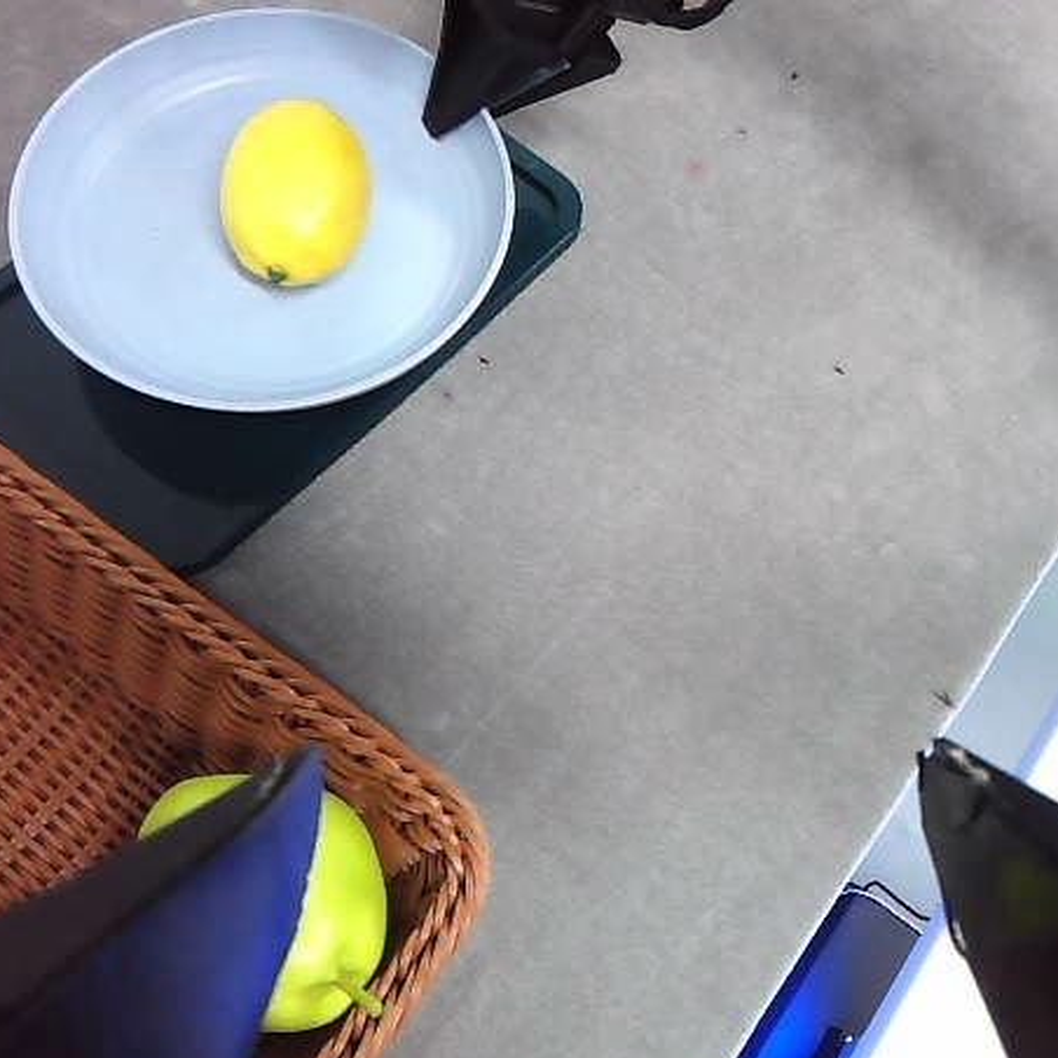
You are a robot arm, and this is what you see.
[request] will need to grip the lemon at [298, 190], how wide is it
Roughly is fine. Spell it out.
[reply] six centimetres
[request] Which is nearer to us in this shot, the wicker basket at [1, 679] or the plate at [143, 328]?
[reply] the wicker basket
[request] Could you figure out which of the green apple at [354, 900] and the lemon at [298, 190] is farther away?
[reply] the lemon
